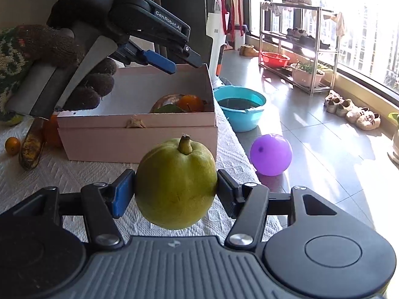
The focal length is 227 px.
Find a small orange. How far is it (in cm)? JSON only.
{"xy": [12, 145], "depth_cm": 29.6}
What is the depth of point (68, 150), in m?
0.277
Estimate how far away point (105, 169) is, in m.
0.270
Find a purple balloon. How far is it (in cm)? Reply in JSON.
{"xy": [271, 154], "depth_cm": 88.6}
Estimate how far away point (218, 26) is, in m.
1.399
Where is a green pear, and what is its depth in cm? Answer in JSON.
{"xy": [176, 176], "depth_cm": 10.5}
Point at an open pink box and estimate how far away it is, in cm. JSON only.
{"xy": [141, 140], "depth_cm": 26.0}
